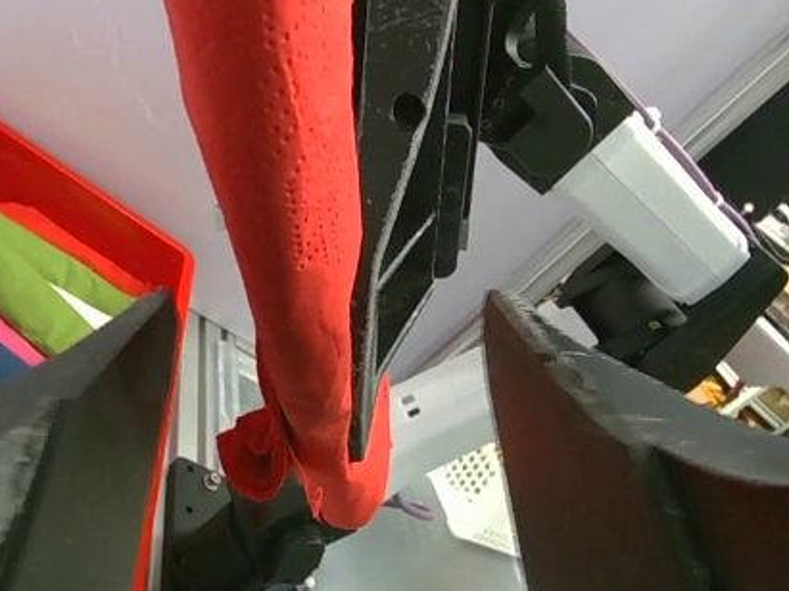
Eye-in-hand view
Operator: Left/right offset of the paper napkin near x=262, y=98 with respect to the end effector? [millimeters]
Robot: Left 6 mm.
